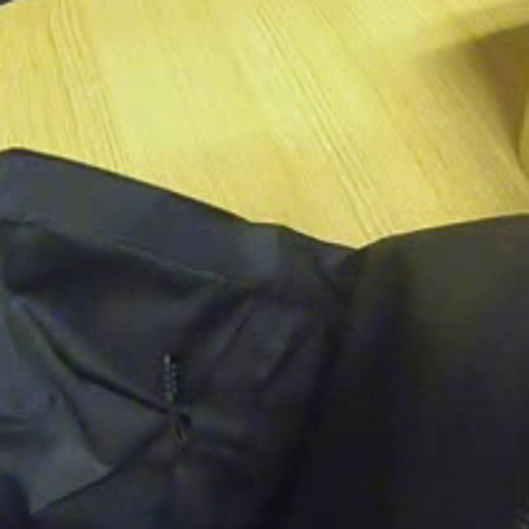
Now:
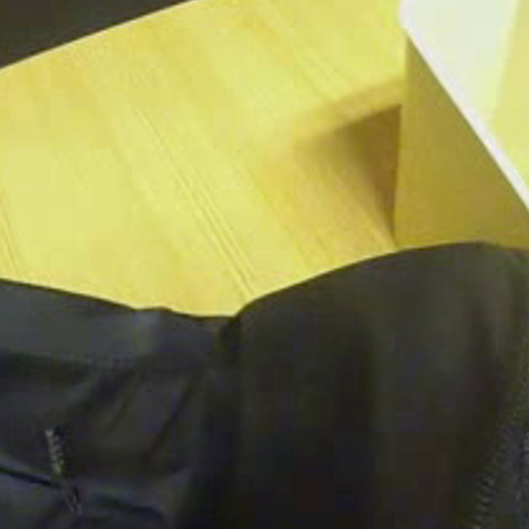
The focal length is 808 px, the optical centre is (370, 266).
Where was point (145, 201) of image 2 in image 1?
[259, 105]
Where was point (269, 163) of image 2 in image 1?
[391, 74]
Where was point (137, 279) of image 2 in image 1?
[246, 185]
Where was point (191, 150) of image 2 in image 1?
[310, 57]
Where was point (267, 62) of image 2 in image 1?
out of view
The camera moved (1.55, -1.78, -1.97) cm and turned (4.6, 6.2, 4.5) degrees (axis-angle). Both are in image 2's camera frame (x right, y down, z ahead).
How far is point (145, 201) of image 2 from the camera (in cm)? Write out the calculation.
Same point in image 1: (259, 105)
Lens distortion: too large to triangulate
Depth by eye ≈ 50.0 cm
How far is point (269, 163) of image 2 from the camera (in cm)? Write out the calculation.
Same point in image 1: (391, 74)
Lens distortion: too large to triangulate
Depth by eye ≈ 52.0 cm
